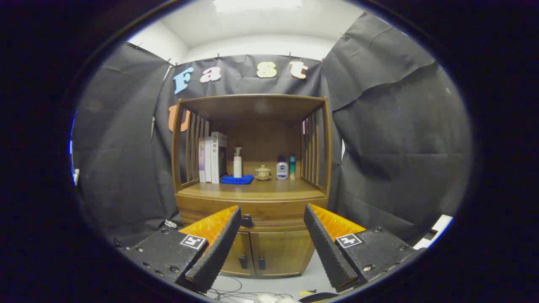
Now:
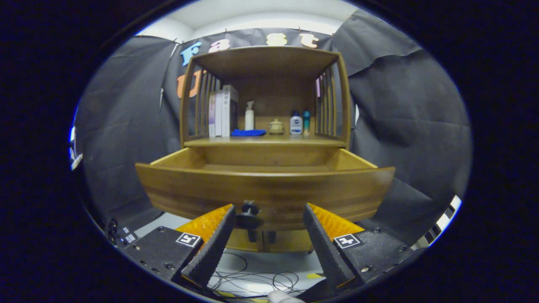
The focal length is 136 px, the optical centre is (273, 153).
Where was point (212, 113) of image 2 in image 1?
[202, 160]
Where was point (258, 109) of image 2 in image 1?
[246, 153]
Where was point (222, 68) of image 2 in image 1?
[210, 112]
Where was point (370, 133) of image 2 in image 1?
[356, 168]
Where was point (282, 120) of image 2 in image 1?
[269, 166]
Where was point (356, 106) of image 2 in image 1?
[342, 141]
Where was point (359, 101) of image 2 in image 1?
[345, 136]
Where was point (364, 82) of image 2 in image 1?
[351, 115]
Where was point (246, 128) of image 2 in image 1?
[235, 174]
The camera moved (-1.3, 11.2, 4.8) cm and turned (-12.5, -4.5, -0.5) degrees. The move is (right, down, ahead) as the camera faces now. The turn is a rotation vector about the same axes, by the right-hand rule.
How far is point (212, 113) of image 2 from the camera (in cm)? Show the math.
In image 1: (202, 160)
Lens distortion: too large to triangulate
Depth by eye ~ 55.0 cm
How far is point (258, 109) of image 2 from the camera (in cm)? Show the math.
In image 1: (246, 153)
Lens distortion: too large to triangulate
Depth by eye ~ 69.9 cm
